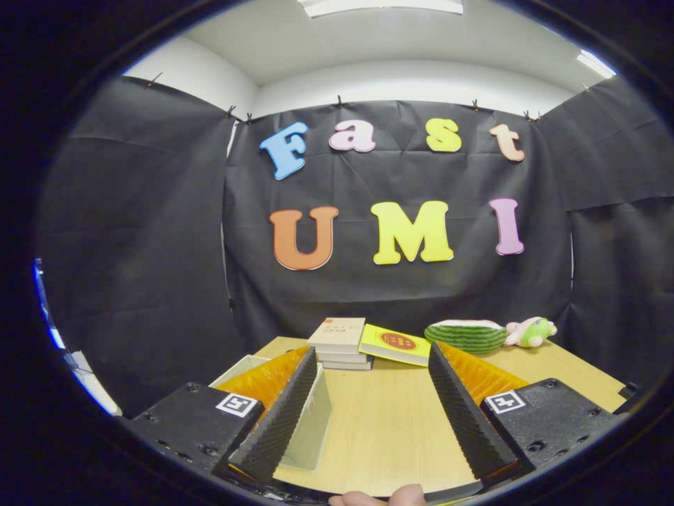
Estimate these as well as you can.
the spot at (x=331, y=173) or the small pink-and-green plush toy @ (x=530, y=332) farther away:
the spot at (x=331, y=173)
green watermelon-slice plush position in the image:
(x=466, y=336)
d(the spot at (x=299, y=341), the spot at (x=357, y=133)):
115.1cm
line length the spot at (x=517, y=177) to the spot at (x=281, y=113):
131.1cm
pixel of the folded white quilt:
not visible
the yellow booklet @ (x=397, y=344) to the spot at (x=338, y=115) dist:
123.5cm
